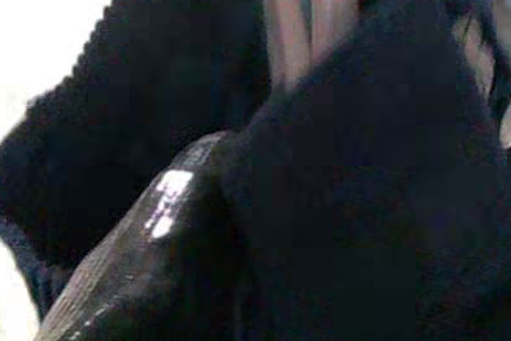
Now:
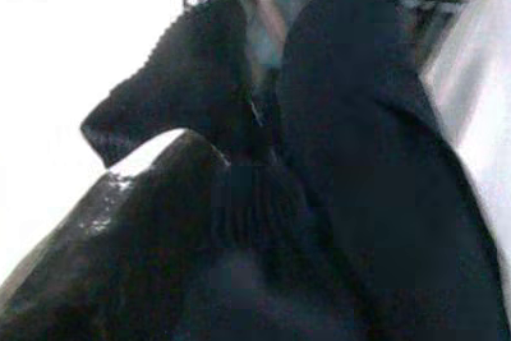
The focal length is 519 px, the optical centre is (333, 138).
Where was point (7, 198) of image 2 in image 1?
hidden
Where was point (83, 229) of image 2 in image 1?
on the gripper
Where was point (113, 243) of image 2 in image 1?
on the gripper
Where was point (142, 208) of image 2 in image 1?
on the gripper
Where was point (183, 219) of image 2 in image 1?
on the gripper
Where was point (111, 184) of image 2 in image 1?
on the gripper
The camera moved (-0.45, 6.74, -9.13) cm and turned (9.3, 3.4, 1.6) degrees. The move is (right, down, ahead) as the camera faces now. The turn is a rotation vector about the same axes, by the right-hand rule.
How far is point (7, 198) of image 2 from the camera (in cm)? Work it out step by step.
Match in image 1: hidden, so can't triangulate
Depth ≈ 98.2 cm
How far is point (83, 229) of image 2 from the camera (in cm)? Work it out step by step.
Match in image 1: it moves with the camera, so can't triangulate
Depth ≈ 6.4 cm
